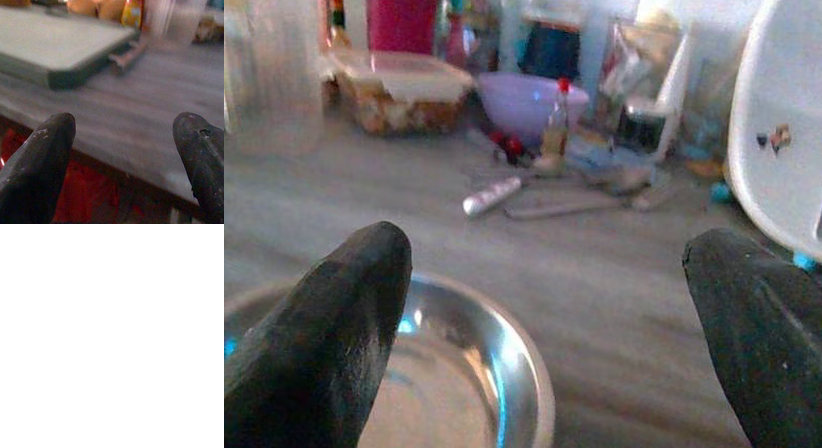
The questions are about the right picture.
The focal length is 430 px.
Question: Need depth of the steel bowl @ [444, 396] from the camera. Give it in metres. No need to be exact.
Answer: Around 0.18 m.

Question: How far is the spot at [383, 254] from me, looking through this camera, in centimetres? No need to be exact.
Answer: Around 8 cm.

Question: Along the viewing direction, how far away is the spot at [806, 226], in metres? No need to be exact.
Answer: Around 0.32 m.

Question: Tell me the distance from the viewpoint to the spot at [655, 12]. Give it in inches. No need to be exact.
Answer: Around 22 in.

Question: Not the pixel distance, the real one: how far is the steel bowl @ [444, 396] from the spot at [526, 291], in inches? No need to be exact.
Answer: Around 4 in.

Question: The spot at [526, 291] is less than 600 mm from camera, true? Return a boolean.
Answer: True

